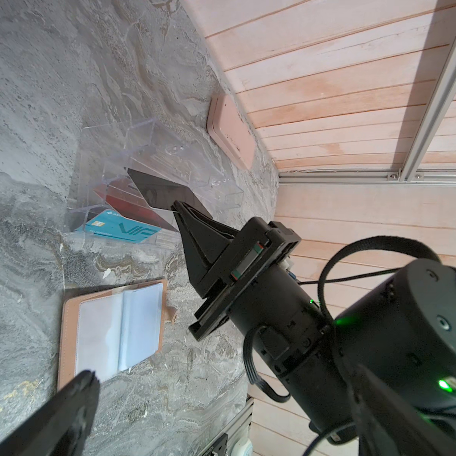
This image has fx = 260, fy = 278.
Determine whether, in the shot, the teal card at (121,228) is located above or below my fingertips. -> above
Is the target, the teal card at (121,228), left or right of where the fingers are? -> left
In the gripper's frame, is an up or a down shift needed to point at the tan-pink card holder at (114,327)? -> down
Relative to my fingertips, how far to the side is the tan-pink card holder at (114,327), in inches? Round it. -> 5 inches left
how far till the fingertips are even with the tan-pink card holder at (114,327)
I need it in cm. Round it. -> about 16 centimeters
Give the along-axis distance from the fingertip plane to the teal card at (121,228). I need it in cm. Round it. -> about 19 centimeters
